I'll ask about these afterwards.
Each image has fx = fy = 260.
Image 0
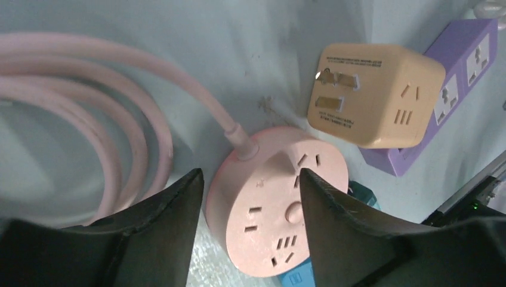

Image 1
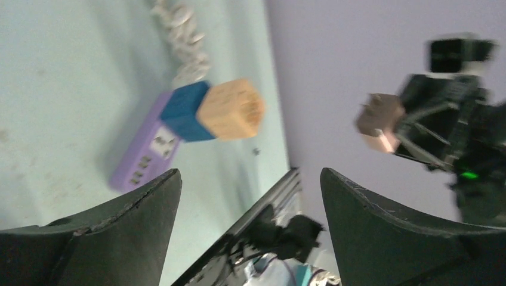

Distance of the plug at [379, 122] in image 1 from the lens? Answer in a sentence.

The distance between the lens and the plug at [379, 122] in image 1 is 23.1 cm.

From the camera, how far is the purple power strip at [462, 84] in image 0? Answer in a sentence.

Along the camera's viewing axis, the purple power strip at [462, 84] in image 0 is 22.8 cm out.

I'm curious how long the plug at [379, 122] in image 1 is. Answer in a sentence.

The actual length of the plug at [379, 122] in image 1 is close to 5.4 cm.

